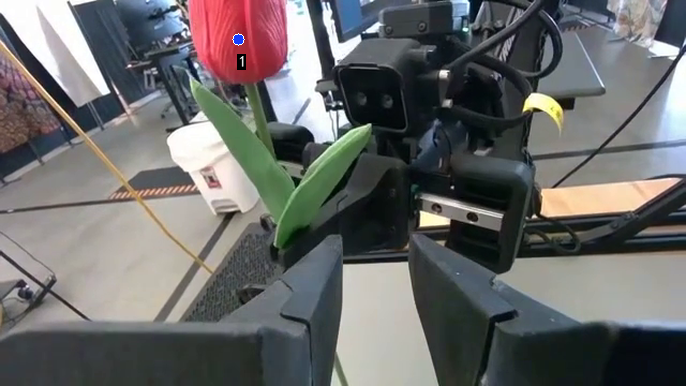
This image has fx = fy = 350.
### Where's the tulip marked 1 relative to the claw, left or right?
left

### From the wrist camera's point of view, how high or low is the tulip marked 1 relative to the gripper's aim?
2.6 inches up

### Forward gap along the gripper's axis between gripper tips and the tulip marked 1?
about 1.3 inches

